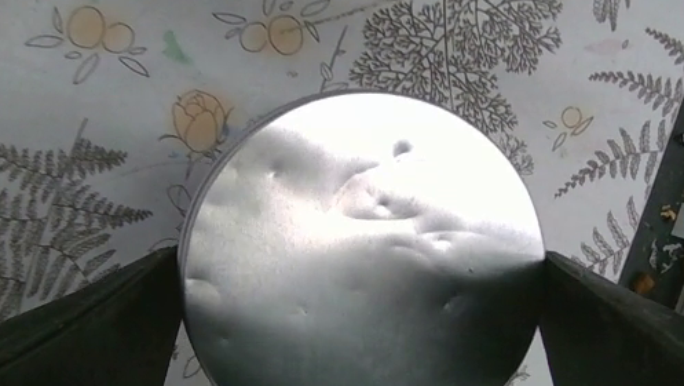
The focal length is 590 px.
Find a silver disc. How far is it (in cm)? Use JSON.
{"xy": [362, 248], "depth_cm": 12.7}
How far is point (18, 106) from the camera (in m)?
0.18
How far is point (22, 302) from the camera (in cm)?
17.9
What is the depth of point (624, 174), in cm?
21.0
